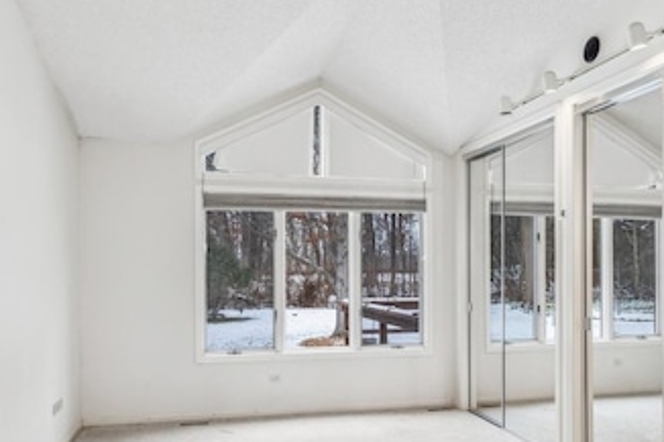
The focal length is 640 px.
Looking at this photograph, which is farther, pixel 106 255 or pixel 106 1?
pixel 106 255

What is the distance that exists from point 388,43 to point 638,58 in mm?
1824

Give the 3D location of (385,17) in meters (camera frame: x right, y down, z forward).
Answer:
(0.38, -1.38, 4.51)

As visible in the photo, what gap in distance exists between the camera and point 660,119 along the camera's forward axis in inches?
139

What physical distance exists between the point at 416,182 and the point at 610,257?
230 centimetres

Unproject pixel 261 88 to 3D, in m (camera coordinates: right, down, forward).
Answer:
(-0.57, -1.07, 5.36)

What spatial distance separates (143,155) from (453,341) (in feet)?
10.7

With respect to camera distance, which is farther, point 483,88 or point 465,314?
point 465,314

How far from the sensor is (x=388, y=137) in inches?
237

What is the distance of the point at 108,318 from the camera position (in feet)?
17.7

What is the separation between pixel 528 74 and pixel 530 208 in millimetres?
1029

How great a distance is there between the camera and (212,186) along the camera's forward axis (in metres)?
5.66

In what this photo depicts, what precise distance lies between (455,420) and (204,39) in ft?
11.9

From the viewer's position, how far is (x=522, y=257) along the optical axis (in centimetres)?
504

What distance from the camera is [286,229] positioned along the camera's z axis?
5803 millimetres

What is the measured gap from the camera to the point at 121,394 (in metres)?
5.37

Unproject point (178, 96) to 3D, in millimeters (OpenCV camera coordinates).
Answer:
(-1141, -910, 4882)

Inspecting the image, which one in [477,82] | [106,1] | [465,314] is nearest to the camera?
[106,1]

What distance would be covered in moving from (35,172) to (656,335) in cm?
379

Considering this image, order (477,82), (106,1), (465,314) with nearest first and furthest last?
1. (106,1)
2. (477,82)
3. (465,314)

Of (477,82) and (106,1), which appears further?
(477,82)

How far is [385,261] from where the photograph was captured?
19.7ft

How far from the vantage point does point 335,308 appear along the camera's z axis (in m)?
5.89
